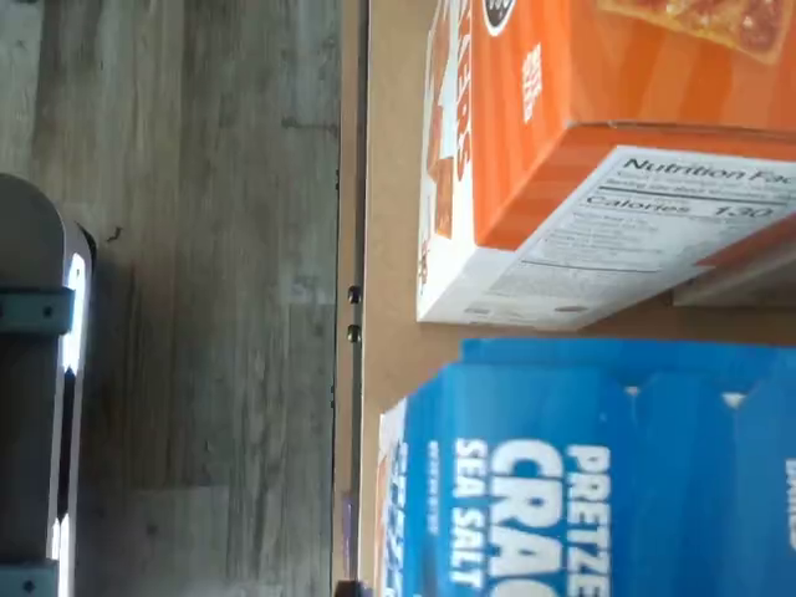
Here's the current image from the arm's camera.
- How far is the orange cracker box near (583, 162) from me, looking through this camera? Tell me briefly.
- 14.1 cm, roughly.
